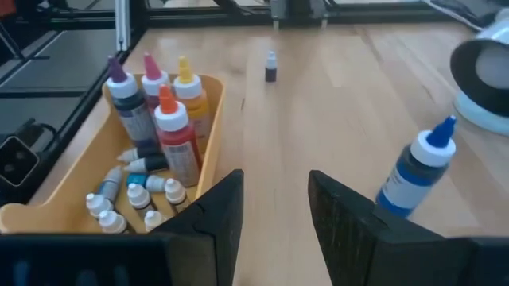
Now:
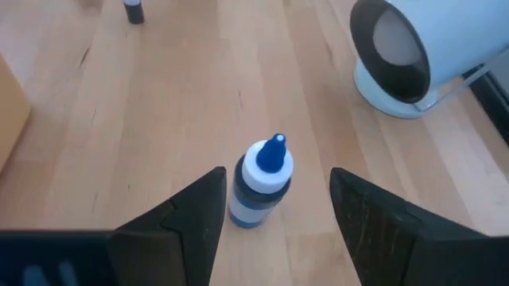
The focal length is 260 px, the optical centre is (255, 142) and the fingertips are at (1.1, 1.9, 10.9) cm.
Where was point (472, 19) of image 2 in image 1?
out of view
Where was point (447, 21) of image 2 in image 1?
out of view
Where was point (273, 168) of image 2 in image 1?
[441, 144]
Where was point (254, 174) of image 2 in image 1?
[427, 149]
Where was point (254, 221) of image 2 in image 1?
[409, 206]
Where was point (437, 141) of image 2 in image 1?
out of view
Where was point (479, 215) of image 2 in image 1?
out of view
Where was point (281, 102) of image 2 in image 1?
[396, 127]
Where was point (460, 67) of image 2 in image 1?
out of view
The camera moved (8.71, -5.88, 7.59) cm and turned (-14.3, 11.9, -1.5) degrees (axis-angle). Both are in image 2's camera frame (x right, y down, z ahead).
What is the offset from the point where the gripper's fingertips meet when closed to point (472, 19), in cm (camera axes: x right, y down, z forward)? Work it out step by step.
Same point in image 1: out of view, so can't triangulate
Depth by eye ≈ 19.2 cm
Right of the camera ≈ 16.3 cm
Down from the camera ≈ -9.2 cm
From the fingertips = (right, down, depth) − fingertips = (16.3, -9.2, 19.2) − (1.1, 1.9, 10.9) = (15.2, -11.1, 8.3) cm
Between the fingers? no
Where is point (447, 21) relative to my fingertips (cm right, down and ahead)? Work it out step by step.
Same point in image 1: out of view, so can't triangulate
Depth by eye ≈ 18.9 cm
Right of the camera ≈ 14.2 cm
Down from the camera ≈ -9.0 cm
From the fingertips = (right, down, depth) − fingertips = (14.2, -9.0, 18.9) − (1.1, 1.9, 10.9) = (13.1, -10.9, 8.0) cm
Between the fingers? no
